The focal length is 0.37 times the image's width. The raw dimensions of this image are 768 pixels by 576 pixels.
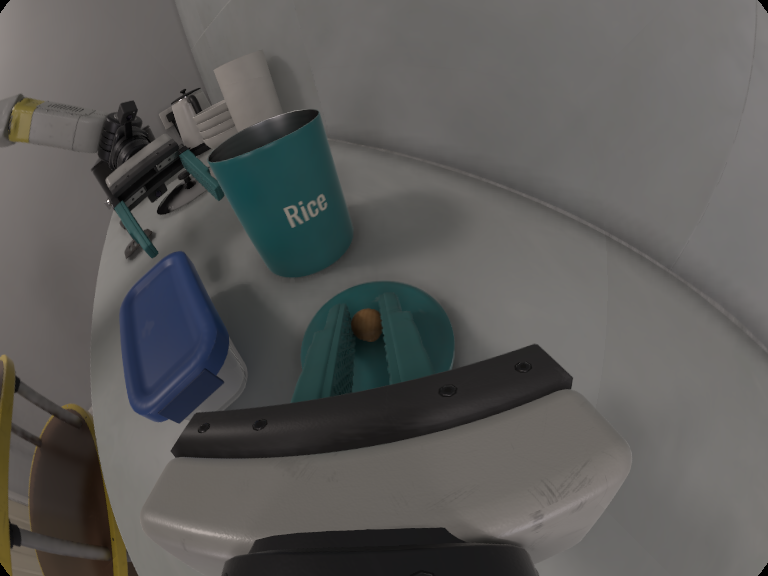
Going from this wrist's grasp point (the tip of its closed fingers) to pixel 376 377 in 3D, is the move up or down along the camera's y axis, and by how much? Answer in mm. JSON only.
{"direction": "down", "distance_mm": 37}

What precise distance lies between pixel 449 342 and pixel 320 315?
0.096 m

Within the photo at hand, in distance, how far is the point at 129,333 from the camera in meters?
0.175

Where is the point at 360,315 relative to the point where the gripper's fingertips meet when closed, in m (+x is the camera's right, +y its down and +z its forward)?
(-0.003, -0.001, -0.008)

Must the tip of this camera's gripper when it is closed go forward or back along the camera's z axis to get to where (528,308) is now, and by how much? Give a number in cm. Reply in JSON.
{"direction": "forward", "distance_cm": 2.6}

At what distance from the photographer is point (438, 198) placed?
32.3cm

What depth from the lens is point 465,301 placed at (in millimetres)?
226

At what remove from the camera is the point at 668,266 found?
0.197 m

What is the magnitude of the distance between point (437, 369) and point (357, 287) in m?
0.090

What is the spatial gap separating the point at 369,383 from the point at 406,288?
78 mm

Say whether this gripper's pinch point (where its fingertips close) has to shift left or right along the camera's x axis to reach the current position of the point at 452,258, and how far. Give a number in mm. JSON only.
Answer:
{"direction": "right", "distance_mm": 75}

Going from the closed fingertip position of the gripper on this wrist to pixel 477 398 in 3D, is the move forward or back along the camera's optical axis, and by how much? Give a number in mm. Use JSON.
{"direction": "back", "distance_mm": 125}

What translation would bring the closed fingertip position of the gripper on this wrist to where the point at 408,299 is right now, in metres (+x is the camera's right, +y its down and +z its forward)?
(0.029, -0.010, 0.019)

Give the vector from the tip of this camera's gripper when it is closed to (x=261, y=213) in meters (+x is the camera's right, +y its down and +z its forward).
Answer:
(-0.088, -0.078, 0.027)

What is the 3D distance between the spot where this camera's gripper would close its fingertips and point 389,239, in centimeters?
12.5

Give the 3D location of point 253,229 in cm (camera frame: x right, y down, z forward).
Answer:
(-11.4, -5.1, 22.8)

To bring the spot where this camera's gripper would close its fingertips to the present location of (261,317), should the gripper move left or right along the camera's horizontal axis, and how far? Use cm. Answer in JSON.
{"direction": "left", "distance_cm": 10.4}

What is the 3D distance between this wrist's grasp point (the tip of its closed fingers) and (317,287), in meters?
0.094

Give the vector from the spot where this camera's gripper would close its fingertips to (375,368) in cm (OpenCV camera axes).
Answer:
(0.6, 3.2, -1.3)

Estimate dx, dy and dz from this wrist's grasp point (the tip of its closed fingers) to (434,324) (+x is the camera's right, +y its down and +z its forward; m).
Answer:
(0.045, 0.007, 0.004)
